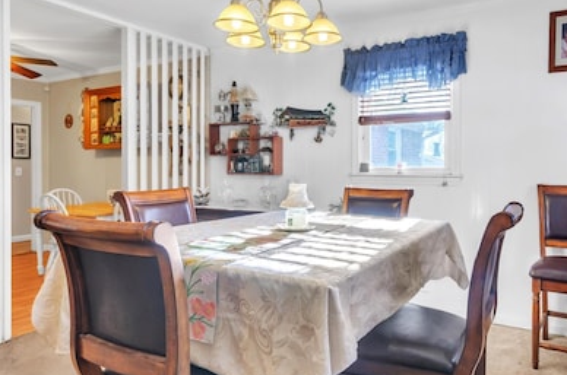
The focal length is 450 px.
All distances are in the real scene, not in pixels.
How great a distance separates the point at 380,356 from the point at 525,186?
2170 mm

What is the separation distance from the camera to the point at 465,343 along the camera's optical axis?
4.37 ft

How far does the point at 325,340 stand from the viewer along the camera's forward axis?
1119 mm

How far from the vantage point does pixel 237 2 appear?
195 cm

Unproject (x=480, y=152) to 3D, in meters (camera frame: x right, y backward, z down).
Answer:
(1.45, -3.19, -0.26)

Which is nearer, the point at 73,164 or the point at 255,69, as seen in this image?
the point at 255,69

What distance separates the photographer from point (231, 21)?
1.94 m

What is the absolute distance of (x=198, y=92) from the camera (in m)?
4.64

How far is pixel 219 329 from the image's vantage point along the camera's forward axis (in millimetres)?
1303

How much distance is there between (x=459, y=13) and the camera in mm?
3234

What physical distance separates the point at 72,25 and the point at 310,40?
271 cm

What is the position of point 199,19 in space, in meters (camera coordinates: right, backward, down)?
(-0.68, -3.80, -1.39)

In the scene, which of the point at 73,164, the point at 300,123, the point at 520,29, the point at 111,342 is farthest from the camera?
the point at 73,164

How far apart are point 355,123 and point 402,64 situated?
0.61 meters

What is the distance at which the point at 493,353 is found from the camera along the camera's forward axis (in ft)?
8.88

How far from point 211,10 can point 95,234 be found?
2.86 m

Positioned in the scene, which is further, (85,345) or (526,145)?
(526,145)

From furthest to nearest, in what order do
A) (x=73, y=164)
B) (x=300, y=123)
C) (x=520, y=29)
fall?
(x=73, y=164), (x=300, y=123), (x=520, y=29)

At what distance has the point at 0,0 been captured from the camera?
3.14 meters

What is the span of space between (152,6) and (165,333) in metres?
3.00

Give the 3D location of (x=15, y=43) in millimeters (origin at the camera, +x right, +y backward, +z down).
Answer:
(-2540, -4596, -1392)

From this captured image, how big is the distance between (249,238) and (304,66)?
2.57 metres

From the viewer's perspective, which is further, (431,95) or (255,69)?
(255,69)
